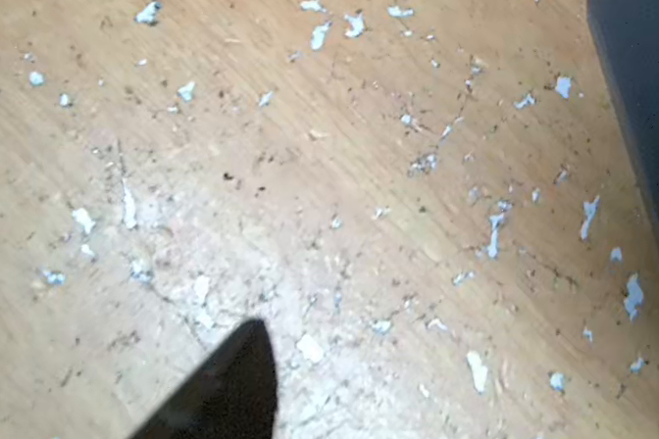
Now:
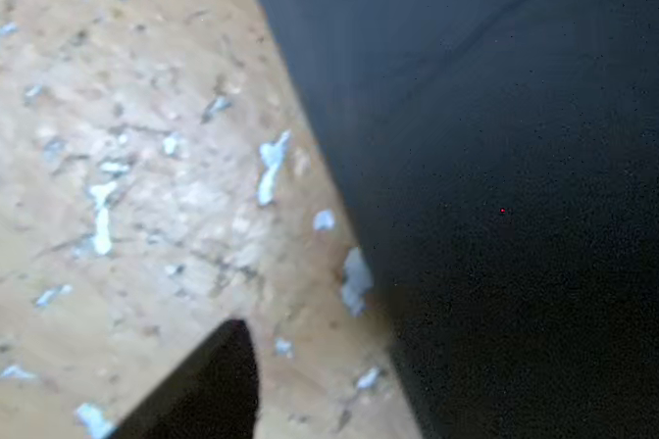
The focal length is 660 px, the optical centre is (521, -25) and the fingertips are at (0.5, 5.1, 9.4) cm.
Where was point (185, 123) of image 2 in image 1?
[543, 183]
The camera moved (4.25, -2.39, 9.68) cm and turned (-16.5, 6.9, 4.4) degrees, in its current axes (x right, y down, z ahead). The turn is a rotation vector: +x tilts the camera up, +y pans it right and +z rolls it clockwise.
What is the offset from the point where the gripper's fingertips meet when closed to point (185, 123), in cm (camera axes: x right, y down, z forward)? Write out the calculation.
In image 1: (543, 183)
Lens distortion: small
Corrected for the turn = (543, 183) rotated by (16.5, -6.9, -4.4) degrees = (472, -13)
Disparity in x = 472 − 185 = 287 px
Pixels from centre = 472 − 521 = -49 px
Depth = (focal length × move right − pixels from centre × move ahead) ÷ disparity = (660 × 4.25 − (-49) × 9.68) ÷ 287 = (2805 − (-474.32)) ÷ 287 = 3279.32 ÷ 287 = 11.4 cm
Right of the camera ≈ -5.8 cm
Down from the camera ≈ 2.4 cm
From the fingertips = (right, down, depth) − fingertips = (-5.8, 2.4, 11.4) − (0.5, 5.1, 9.4) = (-6.3, -2.7, 2.0) cm
Between the fingers? no
